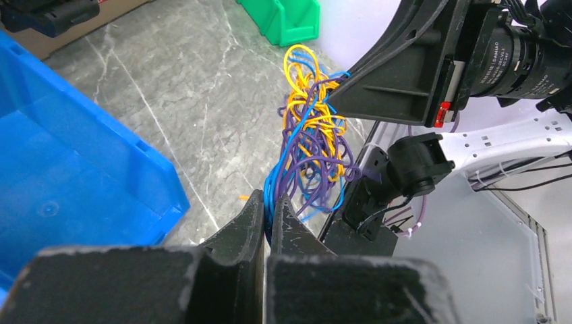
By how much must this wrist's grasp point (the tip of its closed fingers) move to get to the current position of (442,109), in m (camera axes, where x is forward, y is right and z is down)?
(0.064, 0.122, -0.058)

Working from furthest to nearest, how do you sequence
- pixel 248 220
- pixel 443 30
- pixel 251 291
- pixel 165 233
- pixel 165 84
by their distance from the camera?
pixel 165 84
pixel 165 233
pixel 443 30
pixel 248 220
pixel 251 291

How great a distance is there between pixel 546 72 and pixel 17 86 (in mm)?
480

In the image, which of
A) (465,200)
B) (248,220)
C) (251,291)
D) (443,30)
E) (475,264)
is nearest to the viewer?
(251,291)

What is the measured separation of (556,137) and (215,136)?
49.3 centimetres

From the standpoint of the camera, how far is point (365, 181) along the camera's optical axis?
1.708ft

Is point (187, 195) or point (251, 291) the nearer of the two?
point (251, 291)

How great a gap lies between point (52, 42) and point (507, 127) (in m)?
0.634

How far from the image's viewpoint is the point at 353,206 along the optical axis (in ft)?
1.617

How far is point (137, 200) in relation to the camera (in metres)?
0.349

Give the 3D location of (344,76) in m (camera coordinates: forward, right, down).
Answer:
(0.221, 0.045, -0.066)

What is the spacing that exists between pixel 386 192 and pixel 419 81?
0.301 metres

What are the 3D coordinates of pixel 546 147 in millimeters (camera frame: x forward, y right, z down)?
(411, 373, -23)

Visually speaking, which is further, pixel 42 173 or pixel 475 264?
pixel 475 264

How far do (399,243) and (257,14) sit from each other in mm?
525

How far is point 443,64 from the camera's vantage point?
20.5 cm

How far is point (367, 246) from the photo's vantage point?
0.479 meters

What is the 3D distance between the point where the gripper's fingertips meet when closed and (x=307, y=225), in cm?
31.1

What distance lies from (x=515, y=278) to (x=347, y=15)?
2.262 ft

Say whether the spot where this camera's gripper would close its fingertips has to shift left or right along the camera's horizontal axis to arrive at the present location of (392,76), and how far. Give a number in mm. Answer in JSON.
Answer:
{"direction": "right", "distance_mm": 86}

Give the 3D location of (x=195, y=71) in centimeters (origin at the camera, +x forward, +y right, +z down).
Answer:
(47.9, -14.8, -15.3)

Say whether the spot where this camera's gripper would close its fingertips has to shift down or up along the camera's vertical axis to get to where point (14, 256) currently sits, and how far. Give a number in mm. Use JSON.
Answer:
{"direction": "down", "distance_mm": 71}

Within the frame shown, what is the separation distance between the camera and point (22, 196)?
29.8cm

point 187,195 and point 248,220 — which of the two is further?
point 187,195

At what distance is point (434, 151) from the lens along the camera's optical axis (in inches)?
16.81

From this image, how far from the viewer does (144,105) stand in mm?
409

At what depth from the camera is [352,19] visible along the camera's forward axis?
64.3 centimetres
